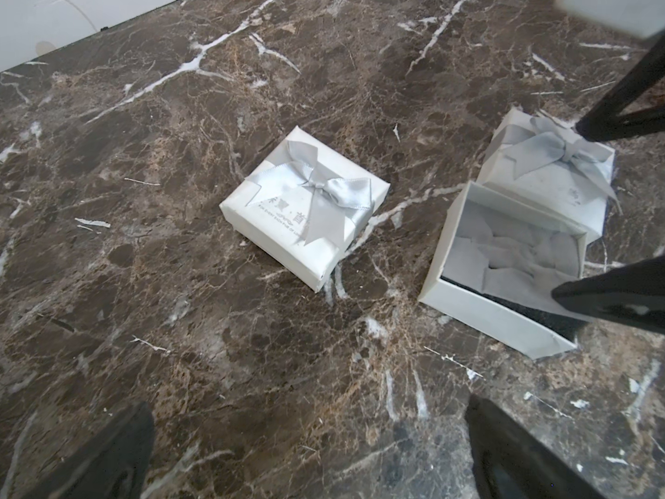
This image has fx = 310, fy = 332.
what is distance of the lift-off lid box at (500, 271) to the camera
Report lengths in m. 0.173
Which one is deeper in the image, the point at (189, 210) or the point at (295, 232)? point at (189, 210)
What is the distance between the camera and the point at (298, 473) (m)? 0.163
Which has more distance from the camera: the point at (513, 164) or the point at (451, 70)? point at (451, 70)
